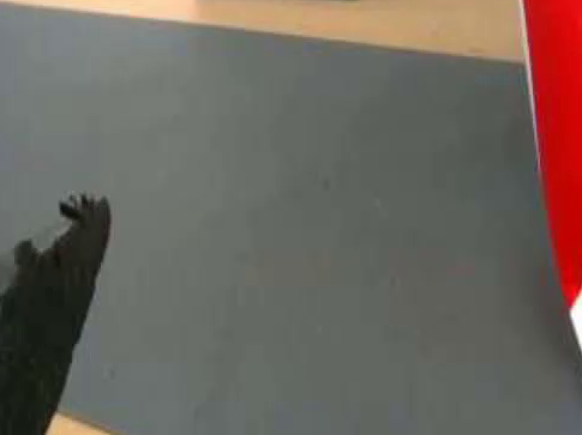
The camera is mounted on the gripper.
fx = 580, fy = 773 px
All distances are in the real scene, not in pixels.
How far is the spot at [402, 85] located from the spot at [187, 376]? about 31.2cm
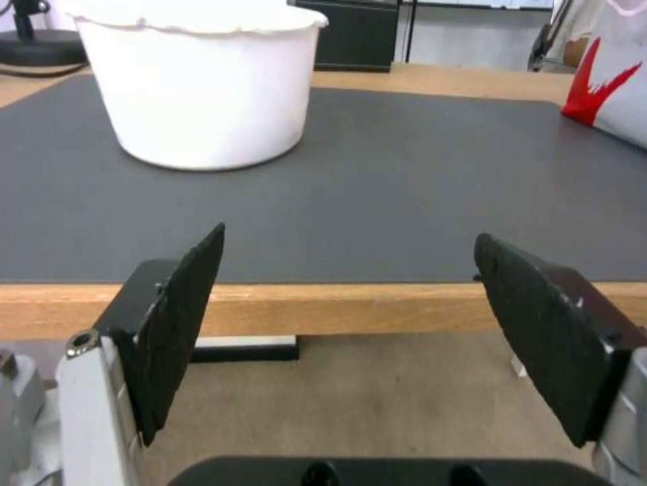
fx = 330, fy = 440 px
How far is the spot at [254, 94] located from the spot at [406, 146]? about 17.3cm
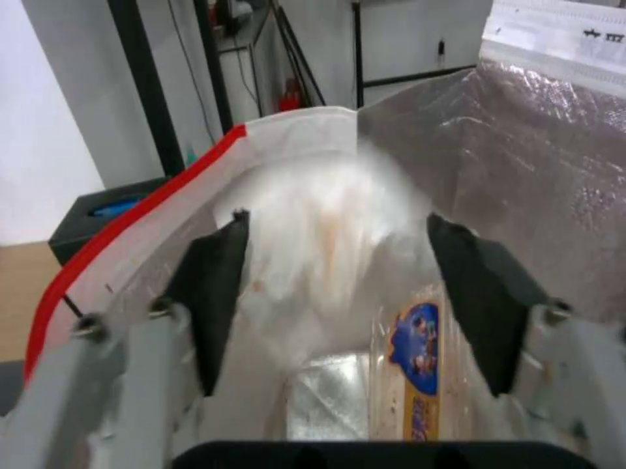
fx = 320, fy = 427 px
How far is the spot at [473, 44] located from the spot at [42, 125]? about 302.3cm
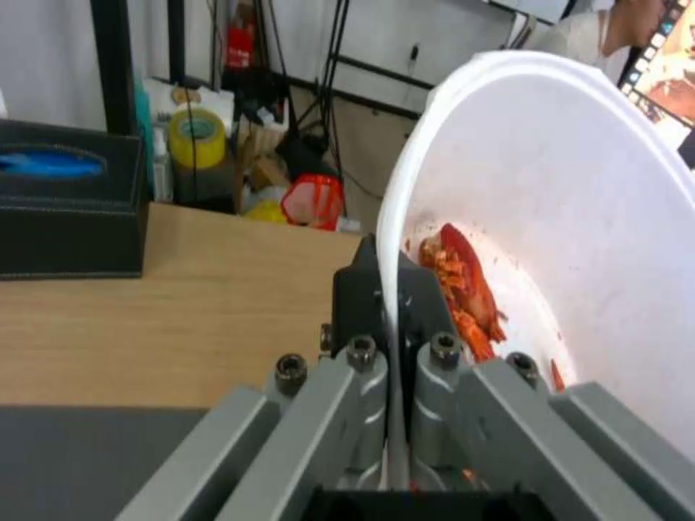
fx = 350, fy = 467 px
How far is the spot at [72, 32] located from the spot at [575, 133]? about 75.9cm
